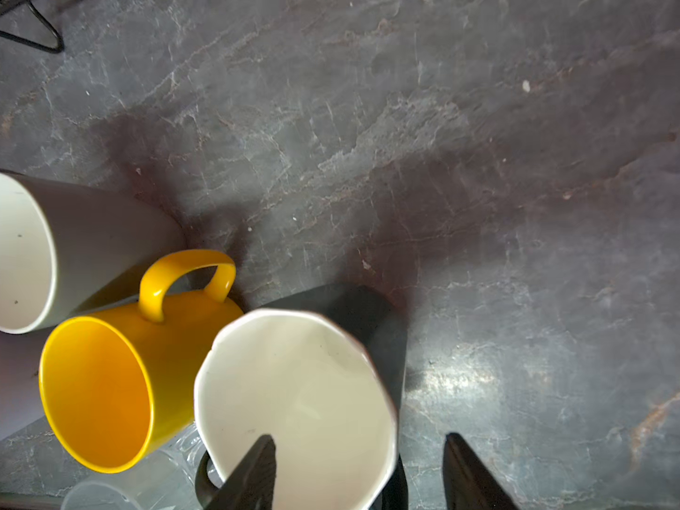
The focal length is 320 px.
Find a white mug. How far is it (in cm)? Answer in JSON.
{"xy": [56, 246], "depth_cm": 15.6}
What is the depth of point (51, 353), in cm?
17.1
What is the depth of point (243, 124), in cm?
23.5
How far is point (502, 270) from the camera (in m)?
0.20
